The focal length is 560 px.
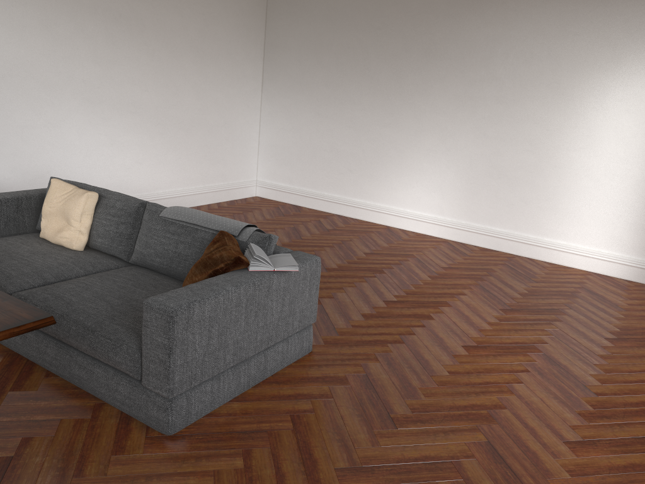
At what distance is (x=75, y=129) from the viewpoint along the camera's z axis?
5726mm

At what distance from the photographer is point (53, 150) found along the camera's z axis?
558 cm

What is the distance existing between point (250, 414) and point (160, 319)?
74cm

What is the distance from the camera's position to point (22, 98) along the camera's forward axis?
5.21 meters

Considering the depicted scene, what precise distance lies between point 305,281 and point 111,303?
111 cm

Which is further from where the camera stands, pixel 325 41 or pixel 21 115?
pixel 325 41

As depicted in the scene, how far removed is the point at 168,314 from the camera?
2478 mm

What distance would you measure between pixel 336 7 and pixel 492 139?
2.66 metres

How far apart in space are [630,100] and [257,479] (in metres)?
5.29

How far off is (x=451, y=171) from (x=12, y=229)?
4714mm

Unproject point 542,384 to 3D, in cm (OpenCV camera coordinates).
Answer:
(137, 81, 349)

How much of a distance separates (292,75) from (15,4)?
11.8ft

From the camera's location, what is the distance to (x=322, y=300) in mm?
4532

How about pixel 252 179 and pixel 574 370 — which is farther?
pixel 252 179

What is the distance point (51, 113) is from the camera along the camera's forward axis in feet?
18.0

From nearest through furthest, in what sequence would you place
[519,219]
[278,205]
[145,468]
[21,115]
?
1. [145,468]
2. [21,115]
3. [519,219]
4. [278,205]

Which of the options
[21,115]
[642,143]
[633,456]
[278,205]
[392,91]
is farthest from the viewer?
[278,205]

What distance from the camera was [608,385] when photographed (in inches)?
140

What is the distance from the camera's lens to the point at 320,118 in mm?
7589

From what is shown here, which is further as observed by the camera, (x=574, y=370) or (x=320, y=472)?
(x=574, y=370)

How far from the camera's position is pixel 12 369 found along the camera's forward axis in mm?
3085

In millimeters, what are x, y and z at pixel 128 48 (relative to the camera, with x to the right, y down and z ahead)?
(-2094, -2226, 6037)

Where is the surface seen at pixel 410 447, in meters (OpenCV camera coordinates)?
(0.43, 0.95, 2.73)
